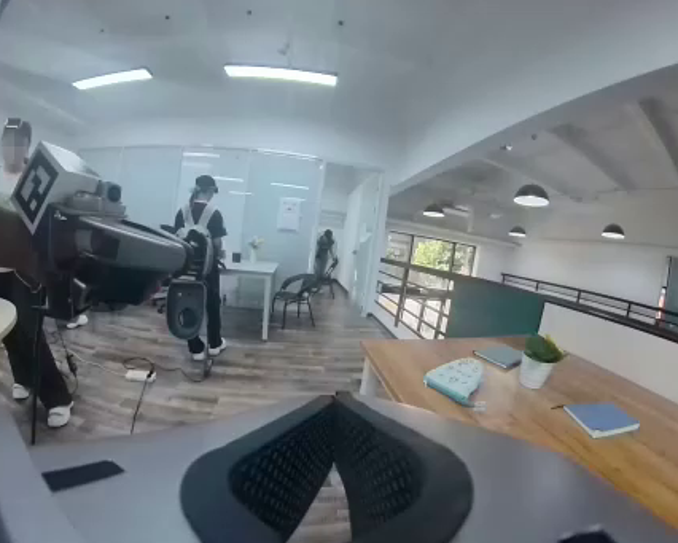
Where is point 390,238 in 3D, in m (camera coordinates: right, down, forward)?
(1.153, -0.747, 5.279)

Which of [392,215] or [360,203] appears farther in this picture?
[392,215]

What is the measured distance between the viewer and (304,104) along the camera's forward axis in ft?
10.12

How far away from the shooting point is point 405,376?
664 mm

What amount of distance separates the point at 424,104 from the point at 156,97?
385.9 centimetres

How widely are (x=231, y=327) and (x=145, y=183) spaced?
255.3cm

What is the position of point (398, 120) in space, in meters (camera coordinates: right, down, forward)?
(0.922, -2.342, 3.334)

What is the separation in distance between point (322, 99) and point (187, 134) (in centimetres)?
204.2

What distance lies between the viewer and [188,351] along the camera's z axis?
1.94 m

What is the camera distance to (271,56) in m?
2.35

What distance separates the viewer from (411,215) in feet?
17.21

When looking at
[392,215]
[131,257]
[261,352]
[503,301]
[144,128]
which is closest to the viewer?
[131,257]

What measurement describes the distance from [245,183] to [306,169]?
0.90m

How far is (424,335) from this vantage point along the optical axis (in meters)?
2.67

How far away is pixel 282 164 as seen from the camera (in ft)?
10.82

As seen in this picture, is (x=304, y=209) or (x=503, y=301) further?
(x=304, y=209)

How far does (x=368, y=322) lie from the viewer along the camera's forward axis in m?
3.51

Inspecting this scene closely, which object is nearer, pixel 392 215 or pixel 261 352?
pixel 261 352

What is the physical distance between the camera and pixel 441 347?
0.90 metres

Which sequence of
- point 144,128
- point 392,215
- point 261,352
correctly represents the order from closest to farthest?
point 261,352 → point 144,128 → point 392,215

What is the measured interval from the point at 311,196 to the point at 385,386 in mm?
3195

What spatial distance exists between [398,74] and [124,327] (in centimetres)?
450.4

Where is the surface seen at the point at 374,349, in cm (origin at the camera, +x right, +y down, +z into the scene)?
(13.1, 28.4, 84.7)
